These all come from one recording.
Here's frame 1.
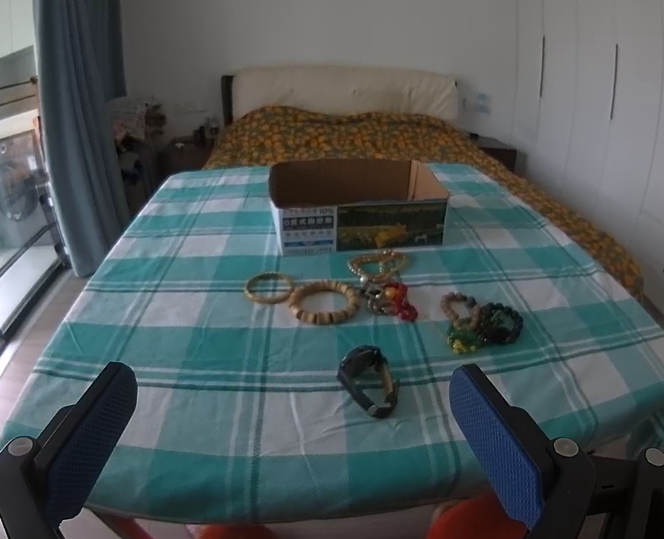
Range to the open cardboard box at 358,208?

Relative to the camera, the open cardboard box at 358,208 sits at a depth of 0.555m.

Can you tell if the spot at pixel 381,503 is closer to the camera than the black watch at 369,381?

Yep.

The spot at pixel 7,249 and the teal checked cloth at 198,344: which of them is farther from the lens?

From the camera's viewpoint, the farther of the spot at pixel 7,249 and the teal checked cloth at 198,344 is the spot at pixel 7,249.

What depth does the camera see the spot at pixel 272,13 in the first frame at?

The spot at pixel 272,13 in the first frame has a depth from the camera of 2.189m.

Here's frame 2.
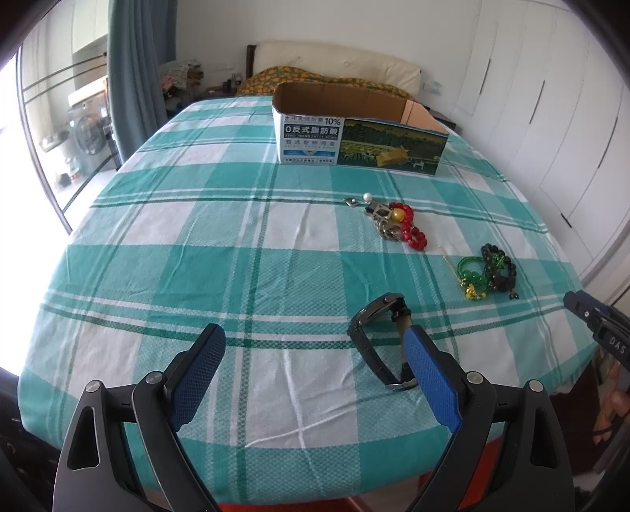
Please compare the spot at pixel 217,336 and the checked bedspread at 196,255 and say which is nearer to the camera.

Comparing the spot at pixel 217,336 with the checked bedspread at 196,255, the nearer to the camera is the spot at pixel 217,336.

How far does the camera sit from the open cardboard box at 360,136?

In this image, the depth of the open cardboard box at 360,136 is roughly 0.314m.

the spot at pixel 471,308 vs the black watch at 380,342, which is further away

In this photo, of the spot at pixel 471,308 and the black watch at 380,342, the more distant one is the spot at pixel 471,308.

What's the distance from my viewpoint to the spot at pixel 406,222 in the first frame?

The spot at pixel 406,222 in the first frame sits 0.584m from the camera.

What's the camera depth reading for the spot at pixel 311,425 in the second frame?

Judging by eye, the spot at pixel 311,425 in the second frame is 0.136m from the camera.

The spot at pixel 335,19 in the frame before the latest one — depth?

Relative to the camera, the spot at pixel 335,19 in the frame before the latest one sits at a depth of 2.264m.

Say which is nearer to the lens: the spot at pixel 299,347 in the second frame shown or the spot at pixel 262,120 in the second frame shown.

In the depth comparison of the spot at pixel 299,347 in the second frame shown and the spot at pixel 262,120 in the second frame shown, the closer one is the spot at pixel 299,347 in the second frame shown.

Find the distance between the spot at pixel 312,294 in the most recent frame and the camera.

The range from the camera to the spot at pixel 312,294 in the most recent frame is 0.205m.

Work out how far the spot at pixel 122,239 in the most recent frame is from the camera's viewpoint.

Looking through the camera, the spot at pixel 122,239 in the most recent frame is about 0.218m away.

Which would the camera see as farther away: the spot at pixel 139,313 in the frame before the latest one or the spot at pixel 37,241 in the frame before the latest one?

Seen from the camera, of the spot at pixel 139,313 in the frame before the latest one and the spot at pixel 37,241 in the frame before the latest one the further one is the spot at pixel 37,241 in the frame before the latest one.

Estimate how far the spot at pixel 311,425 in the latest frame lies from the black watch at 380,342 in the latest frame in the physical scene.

A string stretched from the black watch at 380,342 in the latest frame to the spot at pixel 311,425 in the latest frame would measure 0.083m.

